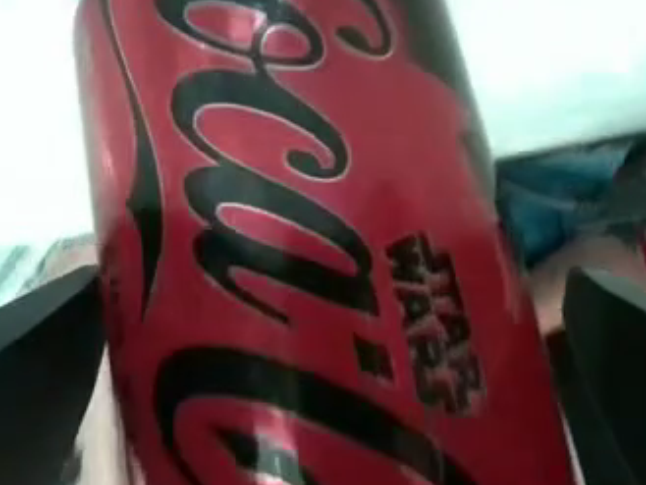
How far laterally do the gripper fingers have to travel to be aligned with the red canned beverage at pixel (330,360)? 0.3 cm to the left.
